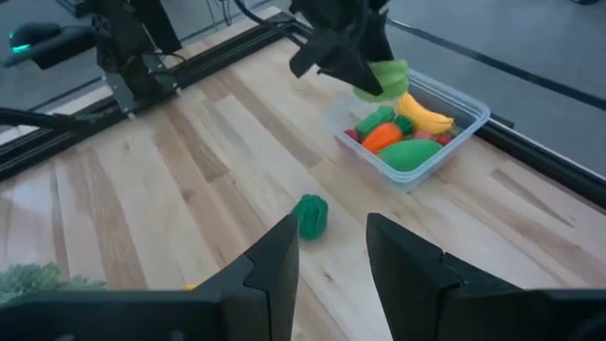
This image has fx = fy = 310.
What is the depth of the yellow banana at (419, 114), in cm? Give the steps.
Physical size: about 8.4 cm
Endpoints: (398, 102), (446, 131)
Size in pixels = sqrt((446 - 398)^2 + (131 - 102)^2) = 56 px
Depth = focal length * physical size / size in pixels = 310 * 8.4 / 56 = 46.5 cm
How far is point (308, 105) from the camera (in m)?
0.563
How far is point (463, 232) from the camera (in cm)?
36.7
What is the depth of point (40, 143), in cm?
60.4
